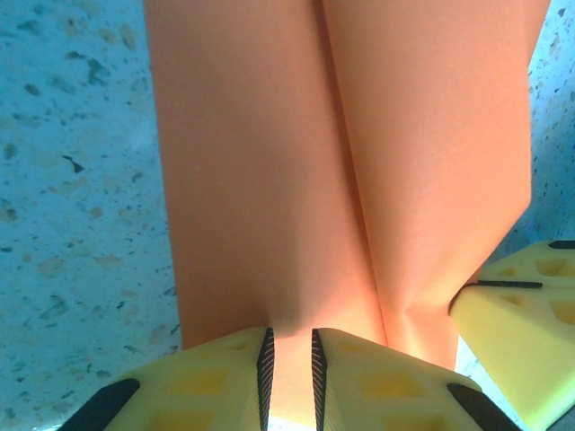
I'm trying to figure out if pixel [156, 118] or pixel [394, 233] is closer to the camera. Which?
pixel [156, 118]
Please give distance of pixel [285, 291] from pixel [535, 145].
roughly 102 mm
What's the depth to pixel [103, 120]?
roughly 57 mm
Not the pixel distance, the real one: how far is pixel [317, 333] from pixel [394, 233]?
roughly 31 mm
